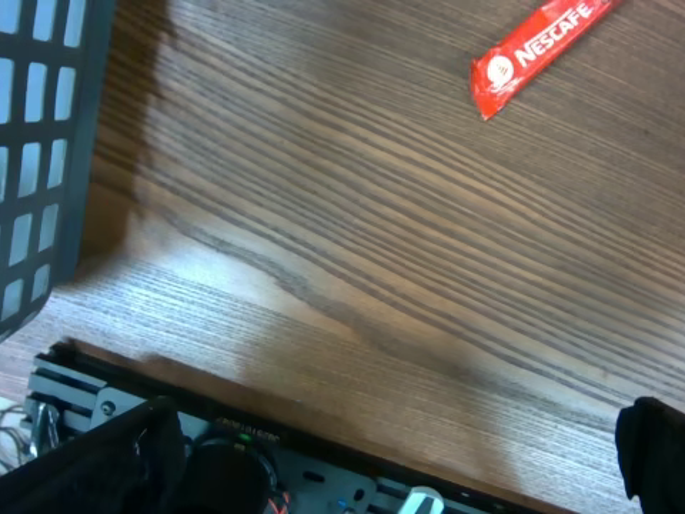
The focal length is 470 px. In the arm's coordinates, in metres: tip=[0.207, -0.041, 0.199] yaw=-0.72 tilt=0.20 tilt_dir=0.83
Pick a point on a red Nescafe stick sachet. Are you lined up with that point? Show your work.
Red Nescafe stick sachet: at (514, 62)
Going straight down, the gripper lands at: (404, 225)
Gap right in the picture ≈ 0.063 m
Gap up in the picture ≈ 0.099 m
Picture right, in the arm's axes = (cos(yaw), sin(yaw)) = (cos(-0.72), sin(-0.72)) = (0.752, -0.659)
Picture up, in the arm's axes = (-sin(yaw), cos(yaw)) = (0.659, 0.752)
Move = gap right × picture right + gap up × picture up = 0.063 × (0.752, -0.659) + 0.099 × (0.659, 0.752) = (0.113, 0.033) m
New position = tip + move = (0.207, -0.041) + (0.113, 0.033) = (0.320, -0.008) m
Distance to move = √(0.113² + 0.033²) = 0.118 m
Lined up (within 0.02 m)? 0.118 ≥ 0.02, so no
